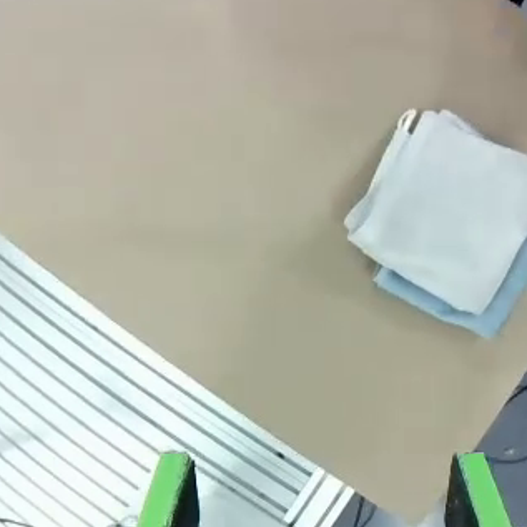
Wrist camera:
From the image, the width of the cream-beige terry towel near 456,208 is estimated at 18 cm.
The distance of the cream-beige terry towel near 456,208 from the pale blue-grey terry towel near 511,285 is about 10 cm.
